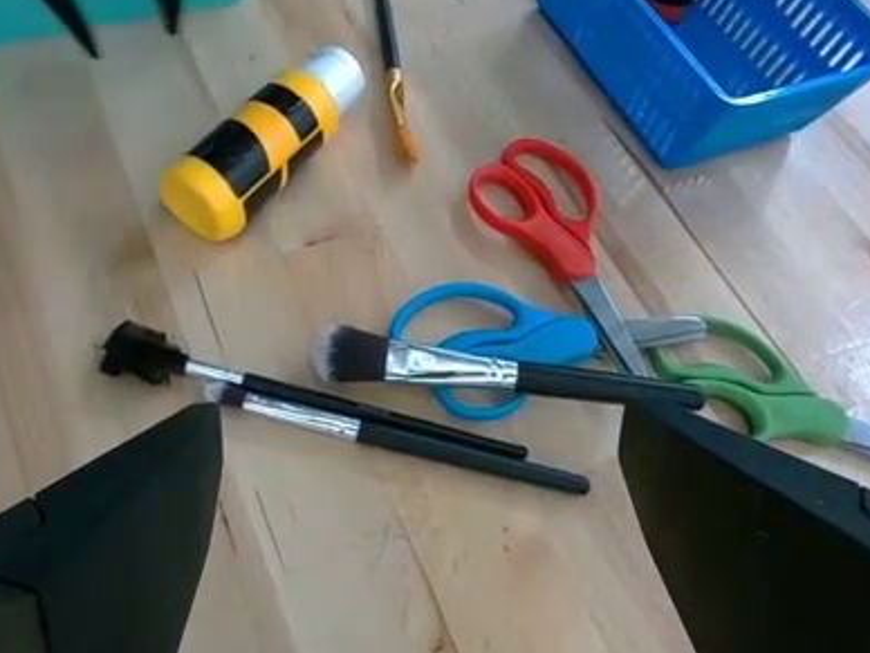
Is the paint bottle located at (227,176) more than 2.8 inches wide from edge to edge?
no

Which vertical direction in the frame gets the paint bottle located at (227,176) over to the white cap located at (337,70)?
up

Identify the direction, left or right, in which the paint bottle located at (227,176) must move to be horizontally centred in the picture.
right

